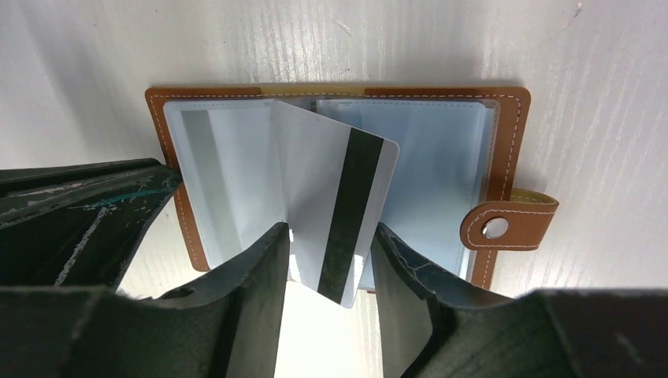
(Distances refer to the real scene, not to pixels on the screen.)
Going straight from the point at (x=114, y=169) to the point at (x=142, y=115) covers 1.2 inches.
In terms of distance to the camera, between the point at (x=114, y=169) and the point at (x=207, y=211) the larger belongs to the point at (x=207, y=211).
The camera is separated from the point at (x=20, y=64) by 6.5 inches.
